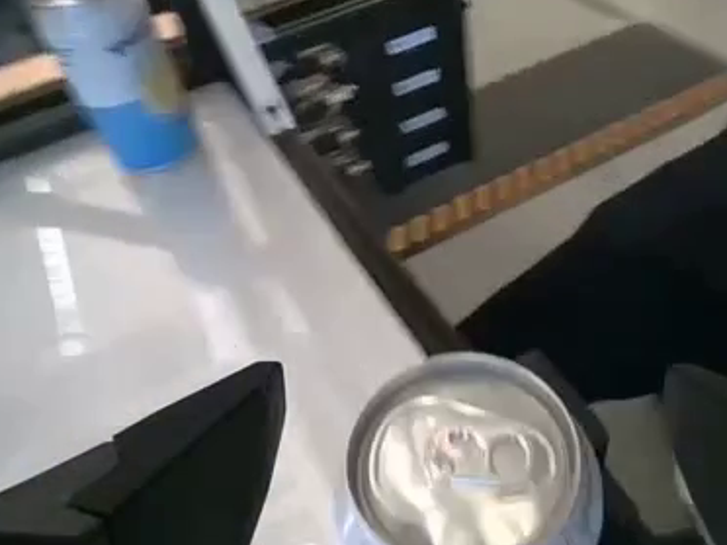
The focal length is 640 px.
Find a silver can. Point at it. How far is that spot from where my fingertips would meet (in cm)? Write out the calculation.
Where the fingertips would meet: pixel (485, 394), depth ≈ 11.0 cm
Silver can: pixel (470, 489), depth ≈ 13.8 cm
Ahead = object depth − fingertip depth = 13.8 − 11.0 = 2.8 cm
Right of the fingertips ≈ -0.1 cm
Down from the fingertips ≈ 2.6 cm
Straight-line distance = √(ahead² + right² + down²) = √(2.8² + (-0.1)² + 2.6²) = 3.8 cm
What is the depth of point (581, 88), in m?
1.826
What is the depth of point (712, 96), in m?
1.730
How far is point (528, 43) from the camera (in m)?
2.028
